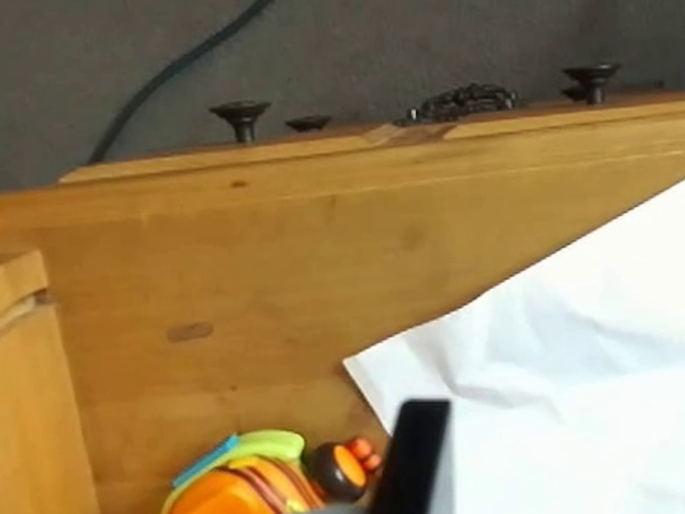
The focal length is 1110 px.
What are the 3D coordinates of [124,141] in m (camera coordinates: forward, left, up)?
(1.268, 0.229, 0.123)

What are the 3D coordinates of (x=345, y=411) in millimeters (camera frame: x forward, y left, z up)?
(498, -2, -69)

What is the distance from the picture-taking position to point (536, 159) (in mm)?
468

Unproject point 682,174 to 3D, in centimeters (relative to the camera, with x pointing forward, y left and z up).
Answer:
(45.5, -14.3, 3.5)

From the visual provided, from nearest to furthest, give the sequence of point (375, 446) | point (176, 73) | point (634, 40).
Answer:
point (375, 446) < point (634, 40) < point (176, 73)

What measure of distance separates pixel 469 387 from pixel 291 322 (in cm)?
8.3

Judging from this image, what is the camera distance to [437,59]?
119.5cm

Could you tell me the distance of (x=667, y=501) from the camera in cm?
47.3

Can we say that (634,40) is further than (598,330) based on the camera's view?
Yes

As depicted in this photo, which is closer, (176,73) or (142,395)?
(142,395)

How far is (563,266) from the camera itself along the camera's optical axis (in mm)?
464

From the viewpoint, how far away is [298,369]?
1.636ft

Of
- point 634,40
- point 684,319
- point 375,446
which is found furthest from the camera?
point 634,40

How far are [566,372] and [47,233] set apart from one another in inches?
9.14

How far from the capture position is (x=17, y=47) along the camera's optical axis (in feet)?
4.17

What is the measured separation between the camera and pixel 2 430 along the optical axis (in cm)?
45.8

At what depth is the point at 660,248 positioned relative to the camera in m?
0.46

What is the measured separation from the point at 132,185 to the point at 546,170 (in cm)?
17.9

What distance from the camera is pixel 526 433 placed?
1.582 feet

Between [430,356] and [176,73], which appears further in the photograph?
[176,73]

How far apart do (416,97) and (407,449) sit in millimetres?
1087

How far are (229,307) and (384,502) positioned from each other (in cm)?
37.6

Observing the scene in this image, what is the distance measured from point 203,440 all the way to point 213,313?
0.06 m
